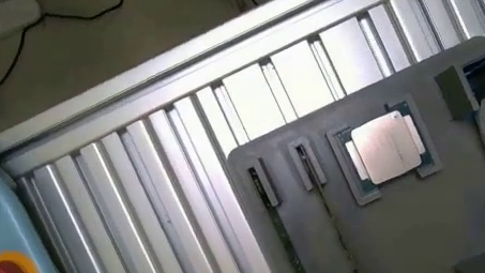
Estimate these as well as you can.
Test: the square silver processor seen at 385,148 width greater than 10 cm? True or false?
false
